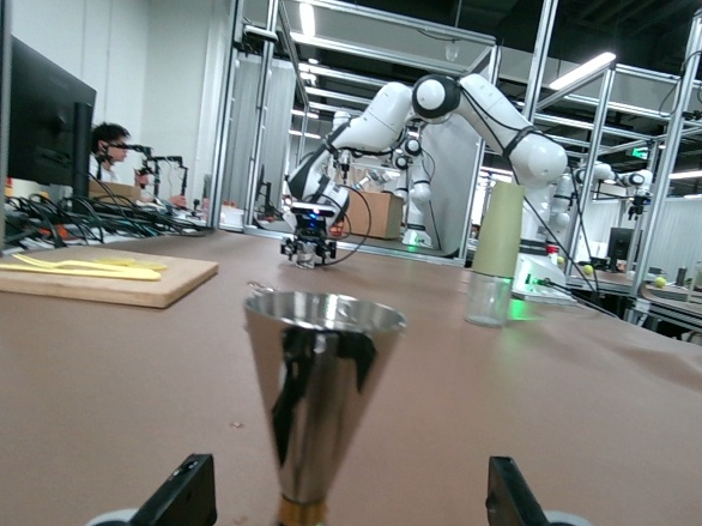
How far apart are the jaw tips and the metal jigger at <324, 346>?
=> Roughly 0.072 metres.
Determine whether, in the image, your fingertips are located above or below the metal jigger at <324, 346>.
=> Below.
